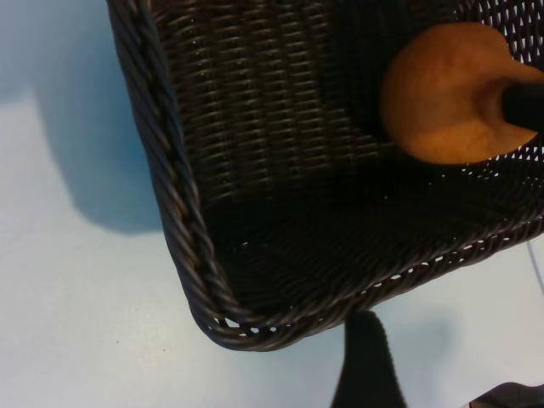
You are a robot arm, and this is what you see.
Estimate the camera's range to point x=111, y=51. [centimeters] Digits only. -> 12.4
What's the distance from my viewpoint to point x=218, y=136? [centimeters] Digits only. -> 13.7
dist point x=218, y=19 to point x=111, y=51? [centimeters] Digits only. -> 3.3
